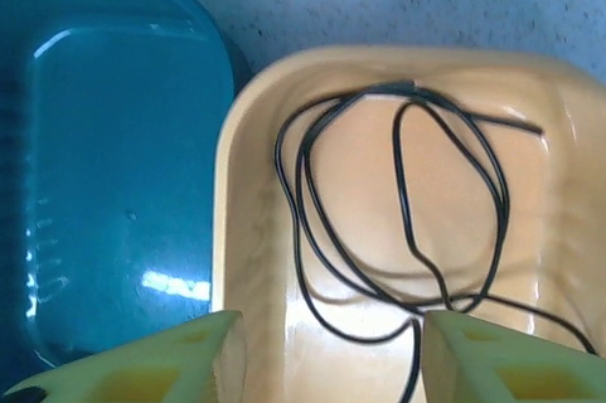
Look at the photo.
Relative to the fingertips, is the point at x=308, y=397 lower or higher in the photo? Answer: lower
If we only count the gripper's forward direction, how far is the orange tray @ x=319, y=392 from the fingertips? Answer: 4.5 in
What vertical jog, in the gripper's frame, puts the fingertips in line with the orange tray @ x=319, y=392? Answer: down: 6.4 in
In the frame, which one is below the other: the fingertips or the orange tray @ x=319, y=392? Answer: the orange tray @ x=319, y=392
